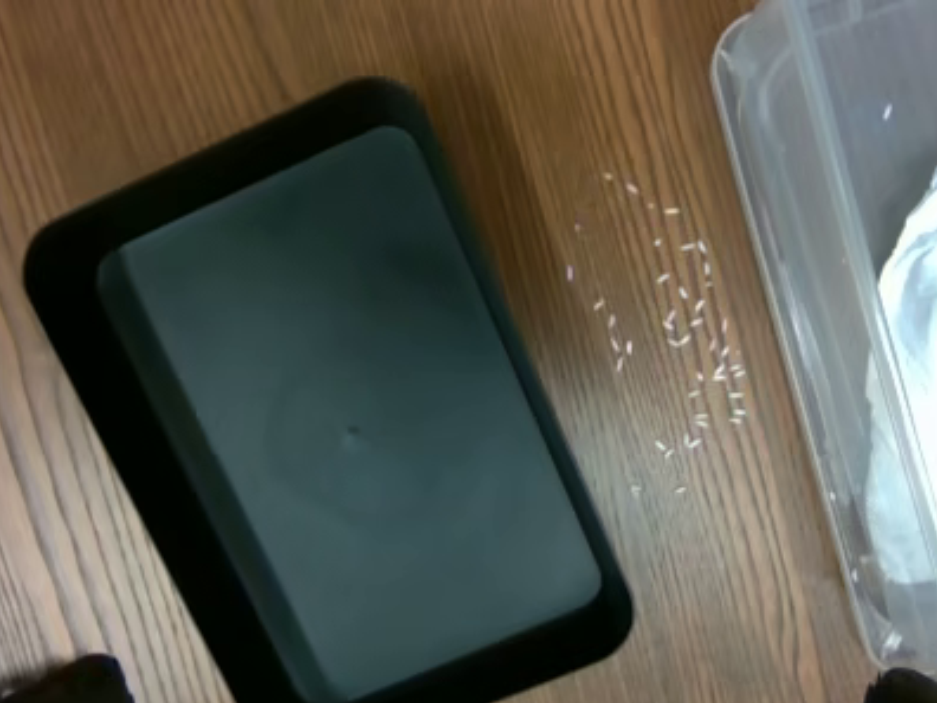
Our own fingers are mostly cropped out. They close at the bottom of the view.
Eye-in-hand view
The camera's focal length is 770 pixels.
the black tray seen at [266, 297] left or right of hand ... left
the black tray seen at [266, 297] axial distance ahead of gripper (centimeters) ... 28.1
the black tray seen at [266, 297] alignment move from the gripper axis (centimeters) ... left by 11.1 and down by 3.2
